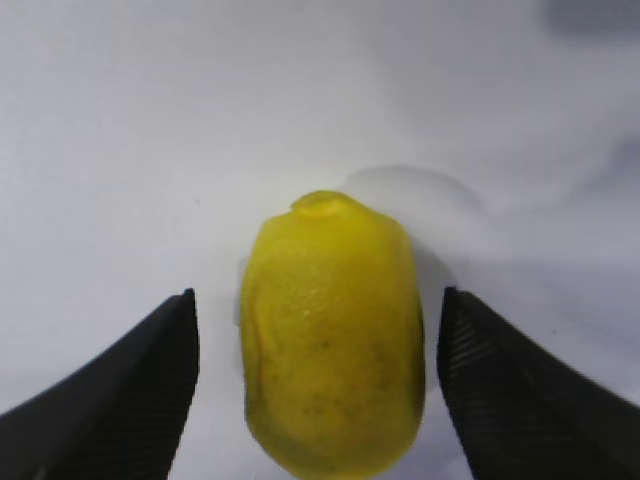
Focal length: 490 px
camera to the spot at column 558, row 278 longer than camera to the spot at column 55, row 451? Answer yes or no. Yes
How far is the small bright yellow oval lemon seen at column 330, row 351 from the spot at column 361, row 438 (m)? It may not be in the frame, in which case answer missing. 0.020 meters
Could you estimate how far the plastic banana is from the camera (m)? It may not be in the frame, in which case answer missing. missing
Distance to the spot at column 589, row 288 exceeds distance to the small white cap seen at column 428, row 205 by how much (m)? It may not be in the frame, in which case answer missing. missing
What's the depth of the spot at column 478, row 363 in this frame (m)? 0.097 meters
